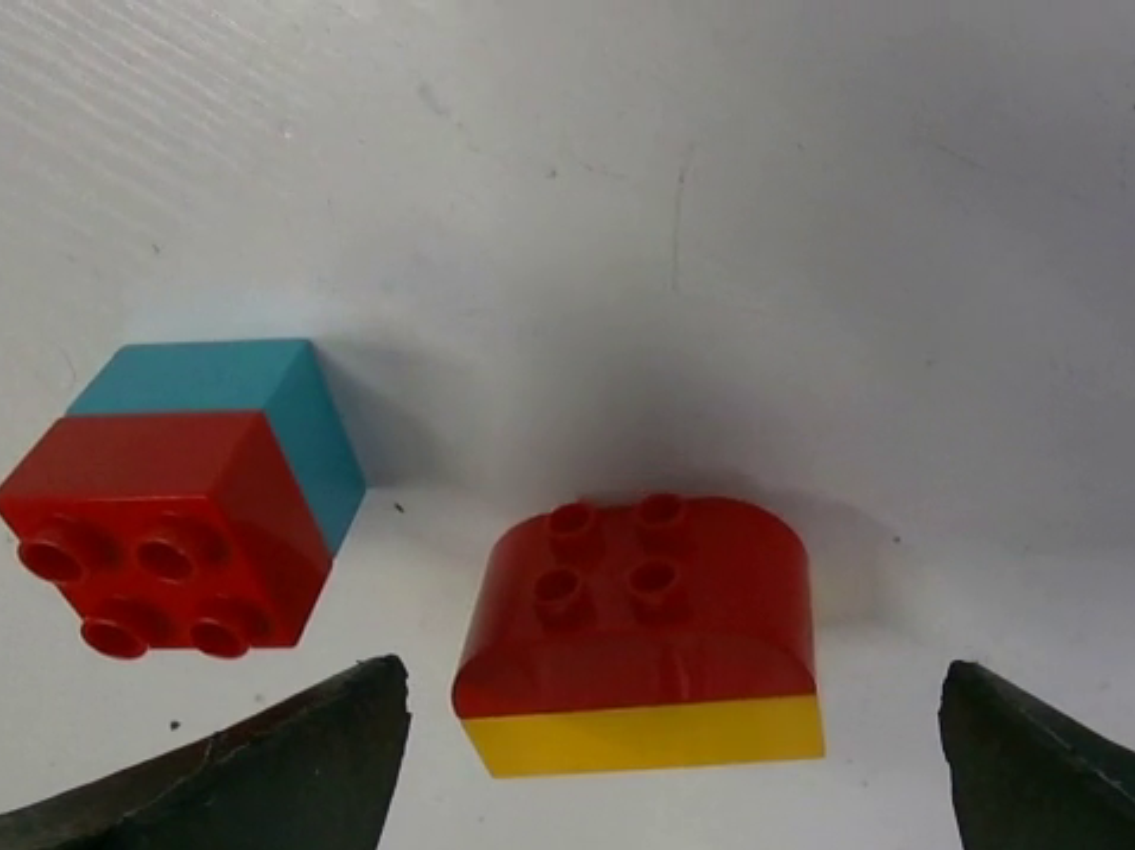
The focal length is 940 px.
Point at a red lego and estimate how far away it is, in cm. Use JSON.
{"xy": [169, 523], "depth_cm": 12.4}
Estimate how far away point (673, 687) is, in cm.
15.6
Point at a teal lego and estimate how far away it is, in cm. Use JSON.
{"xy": [274, 378], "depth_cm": 13.9}
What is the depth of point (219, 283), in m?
0.139
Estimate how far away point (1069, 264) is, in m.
0.132
